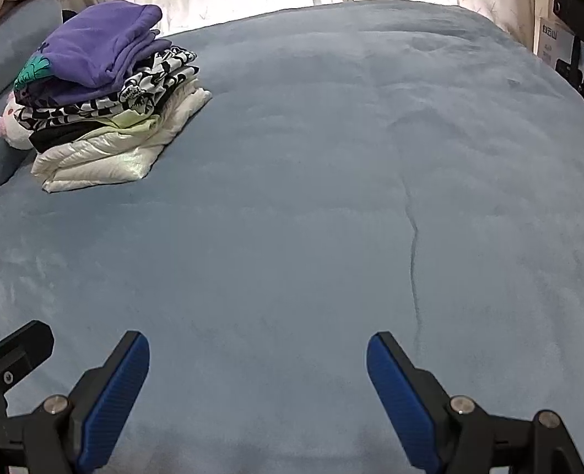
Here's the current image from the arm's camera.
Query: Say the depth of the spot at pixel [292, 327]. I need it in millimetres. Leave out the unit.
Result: 306
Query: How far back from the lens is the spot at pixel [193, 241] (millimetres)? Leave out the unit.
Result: 396
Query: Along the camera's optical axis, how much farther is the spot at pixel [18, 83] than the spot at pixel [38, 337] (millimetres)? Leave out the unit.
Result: 278
